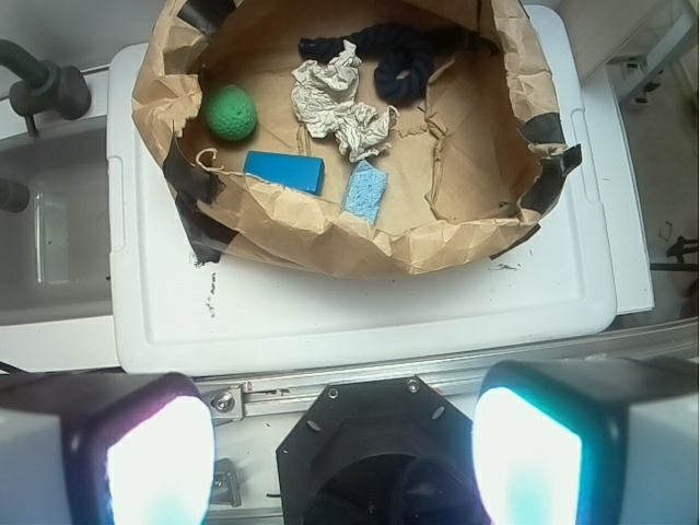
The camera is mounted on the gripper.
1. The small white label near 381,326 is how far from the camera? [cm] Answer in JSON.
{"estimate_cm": null}
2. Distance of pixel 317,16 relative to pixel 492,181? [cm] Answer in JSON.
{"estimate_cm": 18.9}
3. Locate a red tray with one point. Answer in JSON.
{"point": null}
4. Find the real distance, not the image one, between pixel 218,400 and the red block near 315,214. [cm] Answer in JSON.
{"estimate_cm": null}
